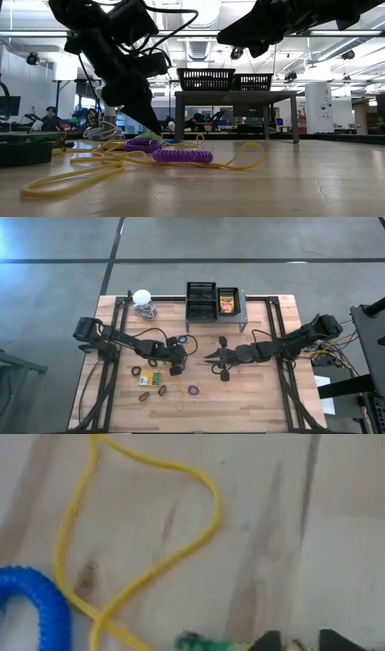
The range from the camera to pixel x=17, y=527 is 0.18 metres.
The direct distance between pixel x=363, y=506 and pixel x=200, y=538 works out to 0.07 metres.
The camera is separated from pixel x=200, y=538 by 0.16 metres.
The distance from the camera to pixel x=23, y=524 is 0.18 metres.
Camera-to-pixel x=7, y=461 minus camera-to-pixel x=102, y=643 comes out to 0.05 metres.
